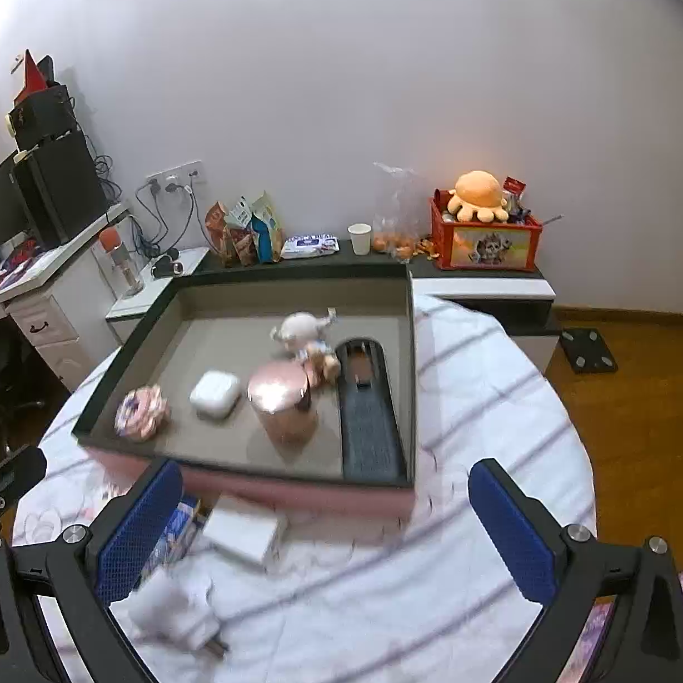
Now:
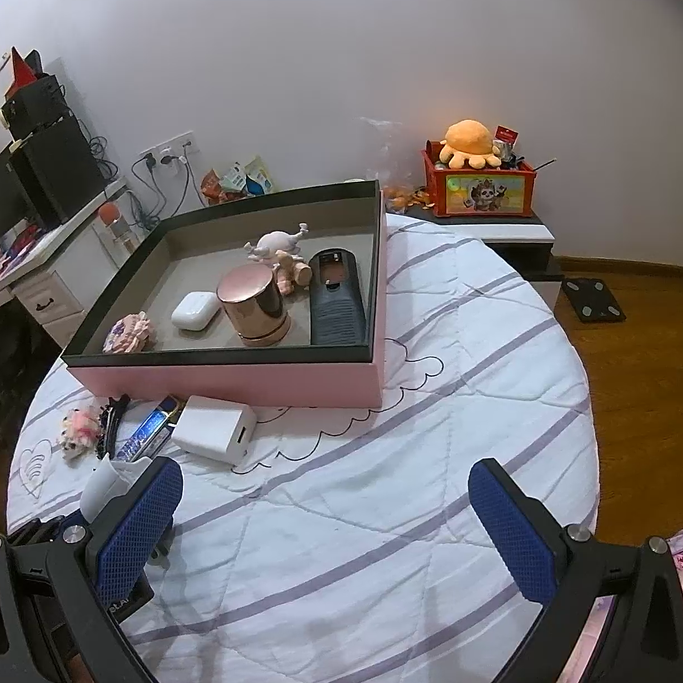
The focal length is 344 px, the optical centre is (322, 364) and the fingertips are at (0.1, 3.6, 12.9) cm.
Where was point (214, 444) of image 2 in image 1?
[248, 551]
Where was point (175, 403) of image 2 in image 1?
[198, 499]
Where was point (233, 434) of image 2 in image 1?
[269, 543]
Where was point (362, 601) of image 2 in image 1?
out of view
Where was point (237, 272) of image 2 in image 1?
[267, 373]
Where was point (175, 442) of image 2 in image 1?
[204, 539]
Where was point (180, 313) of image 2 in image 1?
[200, 397]
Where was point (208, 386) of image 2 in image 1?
[236, 490]
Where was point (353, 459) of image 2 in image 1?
[385, 568]
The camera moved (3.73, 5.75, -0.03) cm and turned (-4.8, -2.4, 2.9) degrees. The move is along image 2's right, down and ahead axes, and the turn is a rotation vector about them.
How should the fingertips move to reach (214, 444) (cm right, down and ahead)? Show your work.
Match in image 1: (248, 551)
Lens distortion: too large to triangulate
Estimated depth ≈ 21.2 cm
Right of the camera ≈ -7.0 cm
Down from the camera ≈ 5.2 cm
Offset = (right, down, depth) - fingertips = (-7.0, 5.2, 21.2) - (0.1, 3.6, 12.9) = (-7.1, 1.6, 8.3) cm
Between the fingers? no
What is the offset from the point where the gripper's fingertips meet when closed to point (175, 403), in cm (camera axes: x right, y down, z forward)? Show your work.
Match in image 1: (198, 499)
Lens distortion: too large to triangulate
Estimated depth ≈ 24.9 cm
Right of the camera ≈ -11.5 cm
Down from the camera ≈ 3.0 cm
Offset = (right, down, depth) - fingertips = (-11.5, 3.0, 24.9) - (0.1, 3.6, 12.9) = (-11.6, -0.6, 12.0) cm
Between the fingers? no
